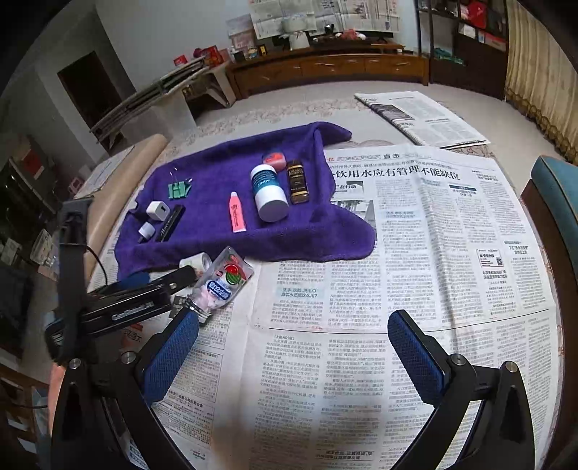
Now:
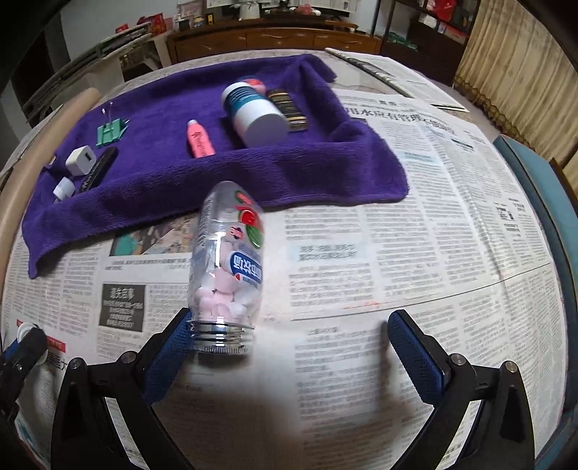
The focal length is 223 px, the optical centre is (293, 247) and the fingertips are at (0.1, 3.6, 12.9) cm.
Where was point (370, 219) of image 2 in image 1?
[333, 272]
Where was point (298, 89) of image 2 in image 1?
[311, 158]
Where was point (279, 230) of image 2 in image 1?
[274, 276]
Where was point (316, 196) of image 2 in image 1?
[297, 256]
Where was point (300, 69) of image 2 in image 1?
[313, 138]
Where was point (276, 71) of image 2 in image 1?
[296, 140]
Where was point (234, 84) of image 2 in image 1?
[258, 166]
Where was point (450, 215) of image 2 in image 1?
[411, 268]
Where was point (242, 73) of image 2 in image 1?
[271, 144]
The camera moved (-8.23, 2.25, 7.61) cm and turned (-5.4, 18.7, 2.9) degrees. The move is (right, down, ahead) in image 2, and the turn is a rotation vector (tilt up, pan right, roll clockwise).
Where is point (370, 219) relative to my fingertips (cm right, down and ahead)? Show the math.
In image 1: (333, 272)
Lens distortion: small
With the camera's turn undone = (333, 272) rotated by (5.4, -18.7, -2.9) degrees = (260, 250)
Parallax in x = 260 - 370 = -110 px
Pixels from centre = 260 - 293 = -33 px
Depth = (focal length * move right - pixels from centre * move ahead) / parallax = (223 * (-8.23) - (-33) * 7.61) / (-110) = (-1835.29 - (-251.13)) / (-110) = -1584.16 / (-110) = 14.4 cm
Right of the camera ~ 5.2 cm
Down from the camera ~ -1.9 cm
From the fingertips = (right, down, depth) - fingertips = (5.2, -1.9, 14.4) - (0.1, 3.6, 12.9) = (5.1, -5.5, 1.5) cm
Between the fingers? no
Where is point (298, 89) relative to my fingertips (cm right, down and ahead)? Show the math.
In image 1: (311, 158)
Lens distortion: noticeable, but triangulation still works here
With the camera's turn undone = (311, 158) rotated by (5.4, -18.7, -2.9) degrees = (231, 130)
Parallax in x = 231 - 298 = -67 px
Pixels from centre = 231 - 293 = -62 px
Depth = (focal length * move right - pixels from centre * move ahead) / parallax = (223 * (-8.23) - (-62) * 7.61) / (-67) = (-1835.29 - (-471.82)) / (-67) = -1363.47 / (-67) = 20.4 cm
Right of the camera ~ 0.6 cm
Down from the camera ~ -17.6 cm
From the fingertips = (right, down, depth) - fingertips = (0.6, -17.6, 20.4) - (0.1, 3.6, 12.9) = (0.5, -21.2, 7.5) cm
Between the fingers? no
